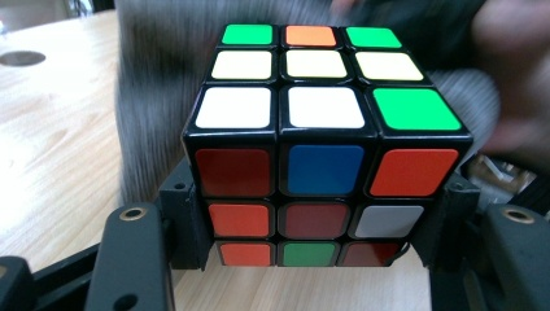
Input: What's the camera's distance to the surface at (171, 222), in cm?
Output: approximately 7.5 cm
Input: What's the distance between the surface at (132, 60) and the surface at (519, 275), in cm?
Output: approximately 13.9 cm
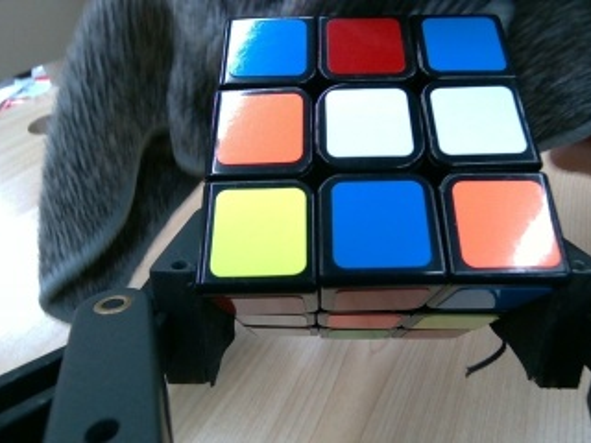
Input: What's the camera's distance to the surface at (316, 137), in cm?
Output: approximately 7.8 cm
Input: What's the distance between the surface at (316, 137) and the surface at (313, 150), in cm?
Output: approximately 0.3 cm
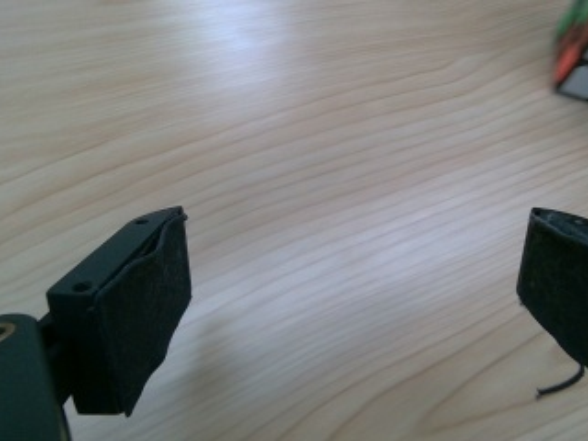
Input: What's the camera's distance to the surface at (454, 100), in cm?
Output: approximately 17.6 cm
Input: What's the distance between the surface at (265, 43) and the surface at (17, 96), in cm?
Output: approximately 10.8 cm
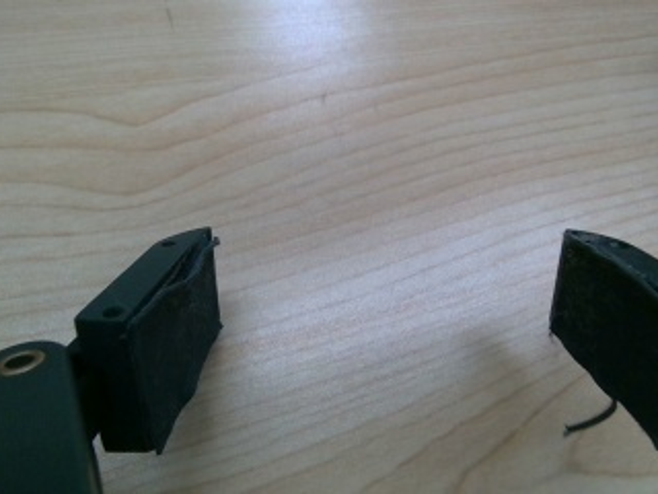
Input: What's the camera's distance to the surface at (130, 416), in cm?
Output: approximately 6.3 cm
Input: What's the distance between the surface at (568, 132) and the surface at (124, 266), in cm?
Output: approximately 14.6 cm
